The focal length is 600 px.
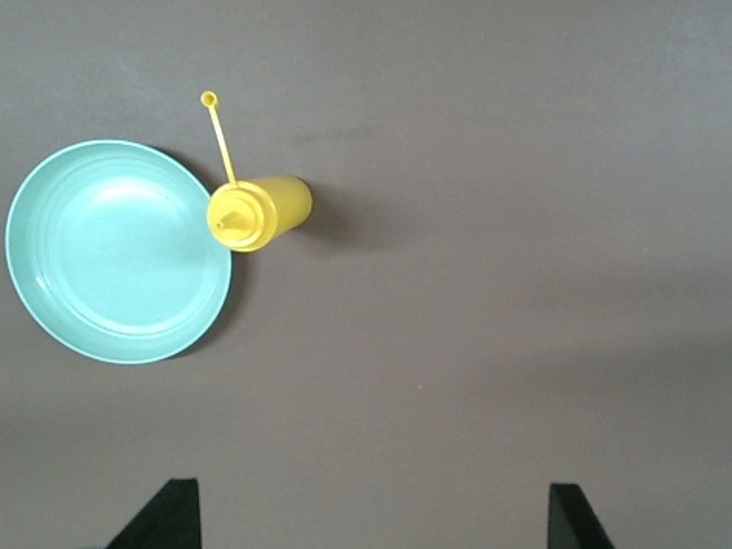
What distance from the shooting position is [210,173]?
0.544 m

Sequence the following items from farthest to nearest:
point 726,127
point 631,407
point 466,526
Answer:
point 466,526 > point 631,407 > point 726,127

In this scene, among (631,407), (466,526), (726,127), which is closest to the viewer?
(726,127)

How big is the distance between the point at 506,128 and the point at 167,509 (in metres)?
0.448

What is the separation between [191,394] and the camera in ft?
1.921

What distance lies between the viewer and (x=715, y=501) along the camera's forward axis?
55.5 cm

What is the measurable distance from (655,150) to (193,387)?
1.568 feet

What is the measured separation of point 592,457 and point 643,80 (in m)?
0.351

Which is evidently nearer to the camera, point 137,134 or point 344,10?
point 344,10

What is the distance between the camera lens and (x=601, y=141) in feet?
1.656

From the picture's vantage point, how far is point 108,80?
0.538 metres

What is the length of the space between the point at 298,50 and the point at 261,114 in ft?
0.209

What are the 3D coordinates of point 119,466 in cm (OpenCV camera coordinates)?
(-24.2, 19.0, 60.7)

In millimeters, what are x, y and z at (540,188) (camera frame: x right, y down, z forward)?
(154, -76, 517)

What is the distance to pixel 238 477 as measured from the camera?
1.961ft

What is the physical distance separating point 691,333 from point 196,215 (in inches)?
18.26

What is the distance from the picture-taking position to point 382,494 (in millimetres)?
586

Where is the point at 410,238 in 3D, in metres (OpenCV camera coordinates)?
(0.041, -0.032, 0.536)

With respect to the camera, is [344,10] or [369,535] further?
[369,535]

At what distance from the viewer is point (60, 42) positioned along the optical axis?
1.760 ft

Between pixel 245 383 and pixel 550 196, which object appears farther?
pixel 245 383

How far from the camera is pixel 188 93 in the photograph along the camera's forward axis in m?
0.533

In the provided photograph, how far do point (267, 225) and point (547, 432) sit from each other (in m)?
0.340
